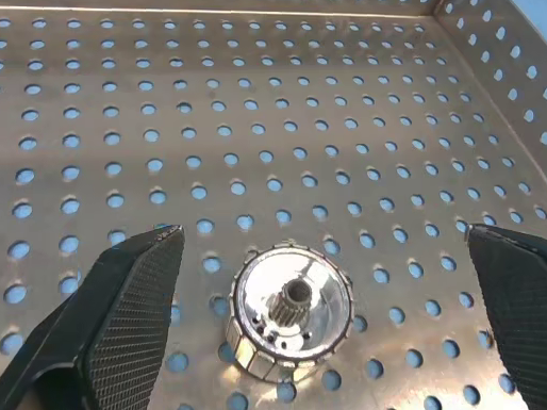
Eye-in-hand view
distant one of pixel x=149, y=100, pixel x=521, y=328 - Pixel x=149, y=100.
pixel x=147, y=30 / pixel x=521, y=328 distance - 9.3 in.
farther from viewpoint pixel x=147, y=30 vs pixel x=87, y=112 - Pixel x=147, y=30.
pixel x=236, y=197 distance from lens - 7.7 in.
